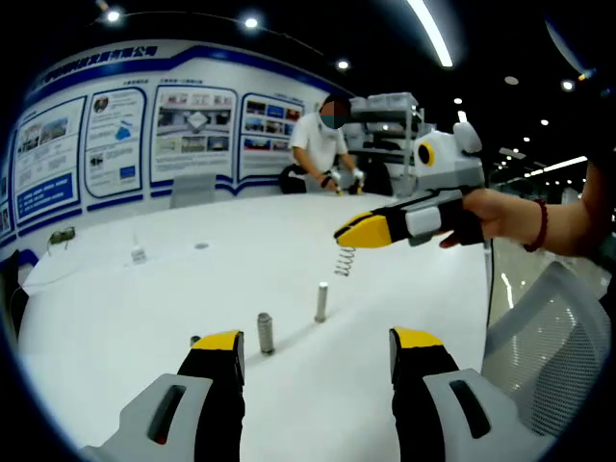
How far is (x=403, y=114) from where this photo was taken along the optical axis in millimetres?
1984

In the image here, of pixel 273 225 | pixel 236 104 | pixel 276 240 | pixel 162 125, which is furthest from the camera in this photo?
pixel 236 104

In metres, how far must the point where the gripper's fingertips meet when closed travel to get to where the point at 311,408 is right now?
0.10

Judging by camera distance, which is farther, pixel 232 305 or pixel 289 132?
pixel 289 132

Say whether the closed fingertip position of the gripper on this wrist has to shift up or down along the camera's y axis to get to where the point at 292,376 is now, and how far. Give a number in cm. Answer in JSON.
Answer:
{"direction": "down", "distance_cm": 8.9}

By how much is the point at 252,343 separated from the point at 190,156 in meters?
2.15

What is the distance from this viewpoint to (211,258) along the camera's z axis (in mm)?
413

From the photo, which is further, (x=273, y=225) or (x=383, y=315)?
(x=273, y=225)

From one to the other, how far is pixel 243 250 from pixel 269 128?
231.6 centimetres

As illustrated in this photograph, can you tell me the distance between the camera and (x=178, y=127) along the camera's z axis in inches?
59.36

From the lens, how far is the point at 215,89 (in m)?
1.61

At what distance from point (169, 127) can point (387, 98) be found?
2.51 metres

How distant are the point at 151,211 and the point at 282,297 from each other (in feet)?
6.78

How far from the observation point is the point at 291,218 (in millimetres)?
765

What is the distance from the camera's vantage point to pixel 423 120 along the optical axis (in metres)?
2.16

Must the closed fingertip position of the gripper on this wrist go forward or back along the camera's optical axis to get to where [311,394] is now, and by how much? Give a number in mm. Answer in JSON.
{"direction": "forward", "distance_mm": 41}

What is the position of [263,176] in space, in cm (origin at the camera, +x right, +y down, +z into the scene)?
(-62.8, -75.0, 245.8)

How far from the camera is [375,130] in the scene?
3470mm

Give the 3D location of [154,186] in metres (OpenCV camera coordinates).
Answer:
(-1.576, -0.494, 1.538)

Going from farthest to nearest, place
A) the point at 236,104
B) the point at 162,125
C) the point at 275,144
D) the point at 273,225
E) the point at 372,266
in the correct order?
1. the point at 275,144
2. the point at 236,104
3. the point at 162,125
4. the point at 273,225
5. the point at 372,266

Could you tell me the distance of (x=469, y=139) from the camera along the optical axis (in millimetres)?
145

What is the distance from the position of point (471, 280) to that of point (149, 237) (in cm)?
89.4

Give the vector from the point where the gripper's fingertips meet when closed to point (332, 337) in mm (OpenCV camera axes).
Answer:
(21, 70, 120)

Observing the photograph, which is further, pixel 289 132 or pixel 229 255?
pixel 289 132

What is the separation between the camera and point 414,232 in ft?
0.53

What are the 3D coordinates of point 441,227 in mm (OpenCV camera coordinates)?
(124, -8, 169)

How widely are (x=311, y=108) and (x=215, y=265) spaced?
2.99 m
